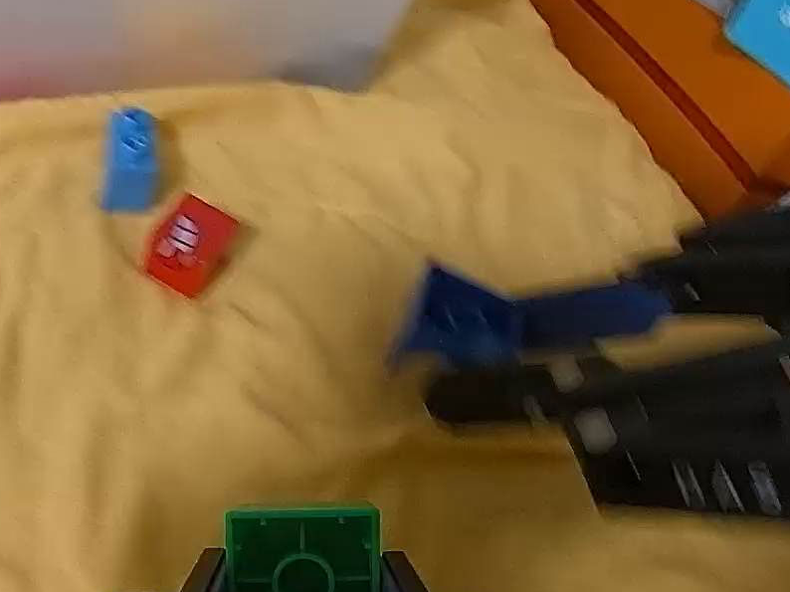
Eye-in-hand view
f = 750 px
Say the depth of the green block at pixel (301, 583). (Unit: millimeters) 138 mm.
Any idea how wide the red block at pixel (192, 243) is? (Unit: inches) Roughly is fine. 1 in.
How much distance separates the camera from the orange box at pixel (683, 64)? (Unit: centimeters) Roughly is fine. 35 cm.
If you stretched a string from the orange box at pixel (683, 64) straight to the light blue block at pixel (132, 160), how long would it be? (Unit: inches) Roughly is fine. 13 in.
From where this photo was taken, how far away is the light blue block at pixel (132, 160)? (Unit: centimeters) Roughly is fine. 23 cm.
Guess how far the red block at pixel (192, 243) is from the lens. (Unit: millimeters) 217 mm.
